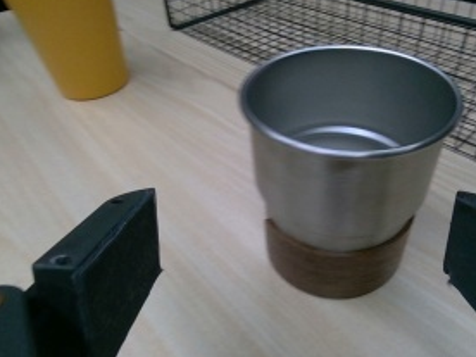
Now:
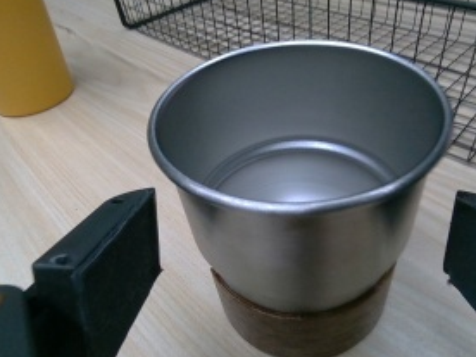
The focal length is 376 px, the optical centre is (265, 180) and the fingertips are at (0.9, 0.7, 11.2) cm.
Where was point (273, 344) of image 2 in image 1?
[312, 281]
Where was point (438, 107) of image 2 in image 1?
[452, 96]
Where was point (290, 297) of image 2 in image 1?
[330, 233]
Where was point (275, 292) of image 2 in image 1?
[319, 227]
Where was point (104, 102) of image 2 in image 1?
[156, 92]
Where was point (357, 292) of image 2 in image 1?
[381, 239]
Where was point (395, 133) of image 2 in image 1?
[417, 119]
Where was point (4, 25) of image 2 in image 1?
[82, 19]
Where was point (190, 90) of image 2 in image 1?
[262, 76]
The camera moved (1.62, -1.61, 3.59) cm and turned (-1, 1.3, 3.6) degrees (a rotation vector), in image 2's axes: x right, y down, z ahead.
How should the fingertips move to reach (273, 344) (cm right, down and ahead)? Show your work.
Same point in image 1: (312, 281)
Lens distortion: small
Without the rotation = (312, 281) rotated by (1, -1.3, -3.6) degrees = (309, 271)
Parallax in y = 271 - 344 = -73 px
Pixels from centre = 271 - 180 = 91 px
Depth = (focal length · move down - pixels from centre · move ahead) / parallax = (376 · (-1.61) - 91 · 3.59) / (-73) = (-605.36 - 326.69) / (-73) = -932.05 / (-73) = 12.8 cm
Right of the camera = (x - centre x) · depth / focal length = (273 - 265) · 12.8 / 376 = 0.3 cm
Down from the camera = (y - centre y) · depth / focal length = (344 - 180) · 12.8 / 376 = 5.6 cm
Offset = (right, down, depth) - fingertips = (0.3, 5.6, 12.8) - (0.9, 0.7, 11.2) = (-0.6, 4.9, 1.6) cm
Between the fingers? no
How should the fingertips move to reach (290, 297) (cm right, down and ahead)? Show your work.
Same point in image 1: (330, 233)
Lens distortion: small
Without the rotation = (330, 233) rotated by (1, -1.3, -3.6) degrees = (324, 222)
Parallax in y = 222 - 297 = -75 px
Pixels from centre = 222 - 180 = 42 px
Depth = (focal length · move down - pixels from centre · move ahead) / parallax = (376 · (-1.61) - 42 · 3.59) / (-75) = (-605.36 - 150.78) / (-75) = -756.14 / (-75) = 10.1 cm
Right of the camera = (x - centre x) · depth / focal length = (290 - 265) · 10.1 / 376 = 0.7 cm
Down from the camera = (y - centre y) · depth / focal length = (297 - 180) · 10.1 / 376 = 3.1 cm
Offset = (right, down, depth) - fingertips = (0.7, 3.1, 10.1) - (0.9, 0.7, 11.2) = (-0.2, 2.4, -1.1) cm
Between the fingers? no
